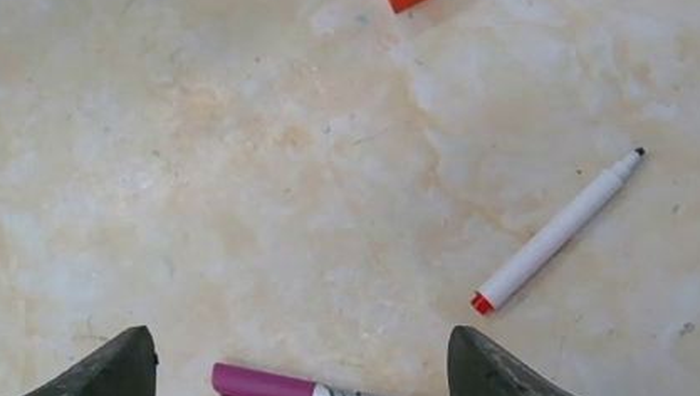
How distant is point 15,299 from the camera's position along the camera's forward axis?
0.318 meters

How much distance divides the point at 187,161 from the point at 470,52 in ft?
0.425

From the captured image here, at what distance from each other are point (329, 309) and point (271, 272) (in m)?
0.029

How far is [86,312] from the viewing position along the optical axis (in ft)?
1.015

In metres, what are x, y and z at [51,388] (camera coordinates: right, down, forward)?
(-0.045, 0.029, 0.106)

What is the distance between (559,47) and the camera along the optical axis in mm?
299

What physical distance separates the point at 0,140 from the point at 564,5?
262 millimetres

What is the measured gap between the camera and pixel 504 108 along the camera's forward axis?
297mm

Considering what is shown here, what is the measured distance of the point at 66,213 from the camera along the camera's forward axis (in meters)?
0.324

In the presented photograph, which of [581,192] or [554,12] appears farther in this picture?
[554,12]

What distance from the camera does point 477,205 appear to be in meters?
0.288

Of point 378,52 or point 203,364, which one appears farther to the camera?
point 378,52

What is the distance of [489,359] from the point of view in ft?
0.395

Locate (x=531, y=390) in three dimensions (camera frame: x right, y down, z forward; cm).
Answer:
(2.7, 2.9, 10.8)

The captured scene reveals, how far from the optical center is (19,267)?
0.322 m

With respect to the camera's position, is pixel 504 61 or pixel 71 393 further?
pixel 504 61

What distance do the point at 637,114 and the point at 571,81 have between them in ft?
0.092

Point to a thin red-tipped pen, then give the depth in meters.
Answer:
(554, 234), 0.273 meters
